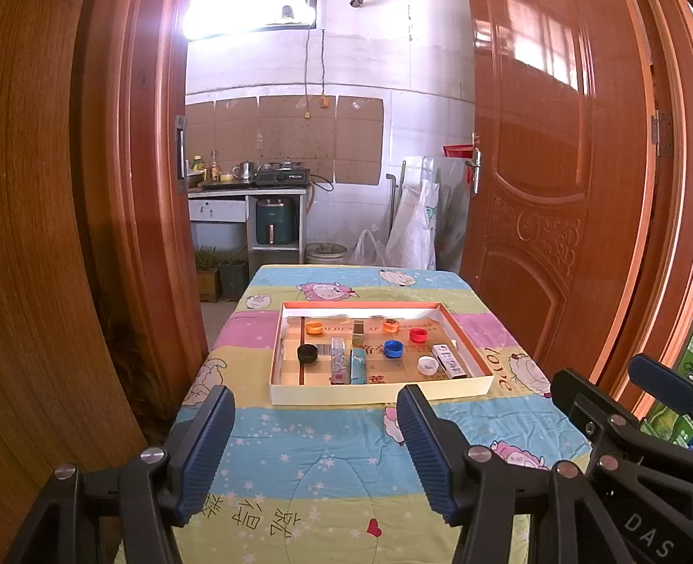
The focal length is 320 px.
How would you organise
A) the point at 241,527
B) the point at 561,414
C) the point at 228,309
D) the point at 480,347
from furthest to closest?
the point at 228,309, the point at 480,347, the point at 561,414, the point at 241,527

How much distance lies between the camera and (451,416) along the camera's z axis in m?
0.363

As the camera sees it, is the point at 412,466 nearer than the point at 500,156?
Yes

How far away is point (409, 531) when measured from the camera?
221mm

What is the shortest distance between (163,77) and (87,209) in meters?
0.168

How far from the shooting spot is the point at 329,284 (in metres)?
0.737

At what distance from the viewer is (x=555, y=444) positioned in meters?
0.309

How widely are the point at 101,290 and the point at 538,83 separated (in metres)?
1.110

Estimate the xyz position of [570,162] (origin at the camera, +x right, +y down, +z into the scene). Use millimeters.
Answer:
(579, -314, 632)

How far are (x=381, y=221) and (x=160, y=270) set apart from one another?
6.903ft

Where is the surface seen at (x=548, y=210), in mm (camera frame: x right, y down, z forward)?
(569, -208, 753)

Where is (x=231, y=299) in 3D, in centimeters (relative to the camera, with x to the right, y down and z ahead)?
(-77.0, 11.2, 204.9)

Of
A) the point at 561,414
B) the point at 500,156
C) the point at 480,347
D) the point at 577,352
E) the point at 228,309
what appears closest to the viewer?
the point at 561,414

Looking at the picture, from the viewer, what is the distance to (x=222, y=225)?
81.76 inches

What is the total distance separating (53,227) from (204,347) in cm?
32.2

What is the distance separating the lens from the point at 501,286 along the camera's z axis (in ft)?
3.329

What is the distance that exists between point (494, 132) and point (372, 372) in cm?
101.0

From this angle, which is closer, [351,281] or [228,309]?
[351,281]

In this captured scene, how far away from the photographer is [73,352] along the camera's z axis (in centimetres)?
18.1

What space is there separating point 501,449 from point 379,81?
2389 millimetres

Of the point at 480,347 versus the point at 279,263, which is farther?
the point at 279,263

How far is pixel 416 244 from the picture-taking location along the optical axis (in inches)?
66.16

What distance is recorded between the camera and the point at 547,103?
0.673 m
